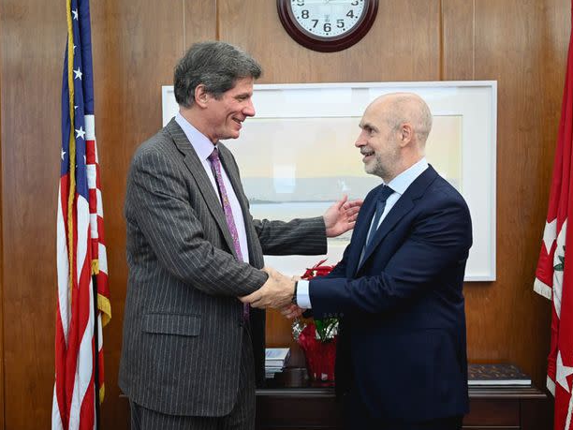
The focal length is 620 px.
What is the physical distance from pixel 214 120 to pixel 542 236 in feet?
5.41

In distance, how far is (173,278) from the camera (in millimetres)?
1987

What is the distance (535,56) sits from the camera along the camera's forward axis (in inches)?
110

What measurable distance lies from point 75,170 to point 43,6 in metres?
0.92

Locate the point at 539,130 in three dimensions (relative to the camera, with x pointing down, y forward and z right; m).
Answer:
(-0.39, 2.80, 1.17)

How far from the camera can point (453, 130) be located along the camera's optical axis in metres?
2.83

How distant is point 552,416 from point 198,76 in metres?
2.06

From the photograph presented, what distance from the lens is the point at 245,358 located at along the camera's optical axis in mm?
2158

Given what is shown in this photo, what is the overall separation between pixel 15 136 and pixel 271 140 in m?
1.19

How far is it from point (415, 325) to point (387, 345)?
11 centimetres

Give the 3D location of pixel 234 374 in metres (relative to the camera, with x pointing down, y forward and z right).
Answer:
(0.52, 2.02, -0.17)

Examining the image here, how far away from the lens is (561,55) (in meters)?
2.79

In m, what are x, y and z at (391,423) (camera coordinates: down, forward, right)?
(0.67, 1.99, 0.34)

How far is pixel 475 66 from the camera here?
281 centimetres

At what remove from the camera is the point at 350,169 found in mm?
2894

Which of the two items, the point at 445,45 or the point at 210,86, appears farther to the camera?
the point at 445,45

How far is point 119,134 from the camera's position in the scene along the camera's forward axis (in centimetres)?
291

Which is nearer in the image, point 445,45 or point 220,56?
point 220,56

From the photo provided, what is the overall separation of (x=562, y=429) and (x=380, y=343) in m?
0.99

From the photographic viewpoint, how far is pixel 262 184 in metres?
2.92

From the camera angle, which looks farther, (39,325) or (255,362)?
(39,325)
